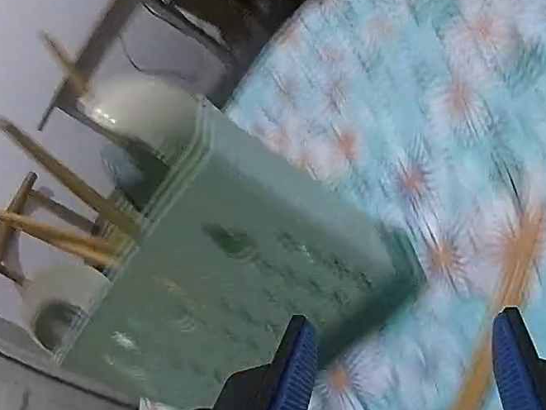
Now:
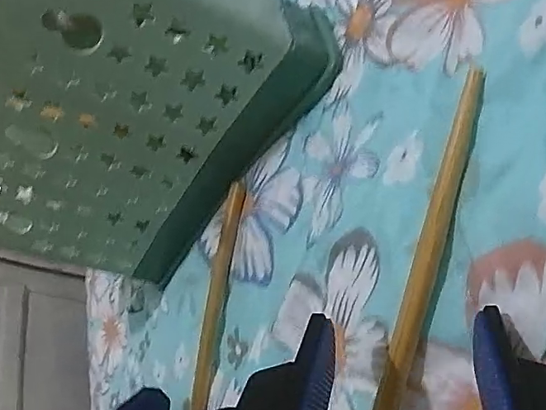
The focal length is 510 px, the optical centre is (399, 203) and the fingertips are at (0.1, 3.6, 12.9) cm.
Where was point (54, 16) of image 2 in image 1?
[216, 230]
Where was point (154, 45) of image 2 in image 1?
[291, 262]
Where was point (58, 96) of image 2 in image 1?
[204, 287]
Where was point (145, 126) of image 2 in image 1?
[269, 316]
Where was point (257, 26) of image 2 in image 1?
[368, 254]
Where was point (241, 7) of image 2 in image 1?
[357, 240]
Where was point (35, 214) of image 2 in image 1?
[156, 368]
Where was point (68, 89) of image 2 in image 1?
[213, 283]
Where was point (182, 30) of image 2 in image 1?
[314, 254]
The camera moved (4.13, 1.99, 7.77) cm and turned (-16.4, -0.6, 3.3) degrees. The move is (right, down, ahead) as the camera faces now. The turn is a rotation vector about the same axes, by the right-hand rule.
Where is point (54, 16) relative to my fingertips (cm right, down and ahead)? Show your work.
In image 1: (216, 230)
Lens distortion: too large to triangulate
Depth by eye ~ 13.9 cm
Right of the camera ~ -12.1 cm
Down from the camera ~ -6.5 cm
From the fingertips = (right, down, depth) - fingertips = (-12.1, -6.5, 13.9) - (0.1, 3.6, 12.9) = (-12.2, -10.1, 1.0) cm
Between the fingers? no
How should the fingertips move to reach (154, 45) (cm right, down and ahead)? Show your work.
In image 1: (291, 262)
Lens distortion: too large to triangulate
Depth by eye ~ 16.6 cm
Right of the camera ~ -9.1 cm
Down from the camera ~ -5.8 cm
From the fingertips = (right, down, depth) - fingertips = (-9.1, -5.8, 16.6) - (0.1, 3.6, 12.9) = (-9.2, -9.4, 3.7) cm
Between the fingers? no
